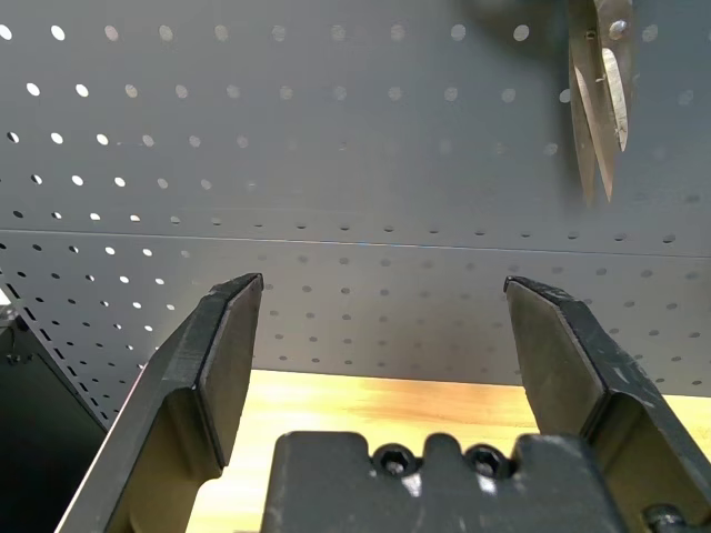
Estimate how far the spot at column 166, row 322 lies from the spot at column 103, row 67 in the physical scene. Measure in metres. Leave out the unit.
0.168
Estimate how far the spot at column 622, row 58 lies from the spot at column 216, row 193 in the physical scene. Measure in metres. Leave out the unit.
0.187
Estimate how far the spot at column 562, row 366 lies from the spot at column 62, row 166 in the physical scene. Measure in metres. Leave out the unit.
0.249
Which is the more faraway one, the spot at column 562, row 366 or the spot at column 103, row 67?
spot at column 103, row 67
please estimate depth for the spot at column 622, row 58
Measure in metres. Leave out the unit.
0.153
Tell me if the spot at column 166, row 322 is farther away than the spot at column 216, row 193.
yep
